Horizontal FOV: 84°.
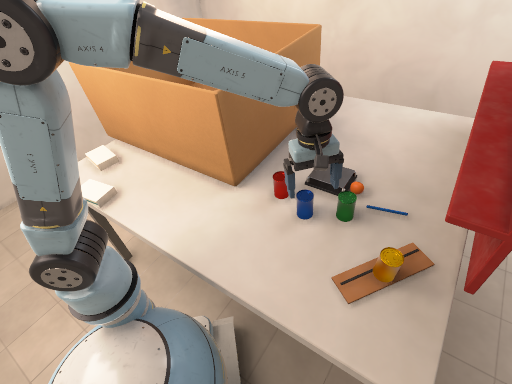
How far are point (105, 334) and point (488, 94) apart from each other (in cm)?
151.4

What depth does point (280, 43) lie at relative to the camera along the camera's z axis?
1.540 meters

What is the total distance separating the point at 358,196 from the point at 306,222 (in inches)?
9.48

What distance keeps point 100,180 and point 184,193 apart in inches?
18.02

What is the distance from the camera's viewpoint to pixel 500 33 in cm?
208.8

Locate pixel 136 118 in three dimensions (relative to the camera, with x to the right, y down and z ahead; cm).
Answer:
(-56.0, -34.5, 133.8)

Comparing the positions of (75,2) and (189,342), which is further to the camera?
(189,342)

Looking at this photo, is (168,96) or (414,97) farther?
(414,97)

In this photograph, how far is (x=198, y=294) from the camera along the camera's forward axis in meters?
1.665

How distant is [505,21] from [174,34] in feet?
8.868

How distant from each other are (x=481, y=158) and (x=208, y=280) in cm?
89.0

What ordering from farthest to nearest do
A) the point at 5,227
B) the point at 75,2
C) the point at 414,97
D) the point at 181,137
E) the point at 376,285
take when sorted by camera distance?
the point at 414,97 > the point at 5,227 > the point at 181,137 > the point at 376,285 > the point at 75,2

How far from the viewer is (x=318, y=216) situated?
1051 mm

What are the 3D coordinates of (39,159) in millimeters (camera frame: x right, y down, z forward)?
(-351, -53, 463)

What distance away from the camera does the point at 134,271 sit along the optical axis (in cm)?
82.5

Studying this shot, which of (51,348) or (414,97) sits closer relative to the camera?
(51,348)

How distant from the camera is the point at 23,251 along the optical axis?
6.751 feet

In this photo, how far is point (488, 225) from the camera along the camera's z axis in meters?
0.647

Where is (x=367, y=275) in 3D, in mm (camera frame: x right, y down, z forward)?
(333, 250, 853)

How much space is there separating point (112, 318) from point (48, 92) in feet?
1.959

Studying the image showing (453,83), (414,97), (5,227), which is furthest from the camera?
(414,97)

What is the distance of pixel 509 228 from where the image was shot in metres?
0.633

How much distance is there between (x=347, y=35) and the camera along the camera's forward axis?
2.685 m
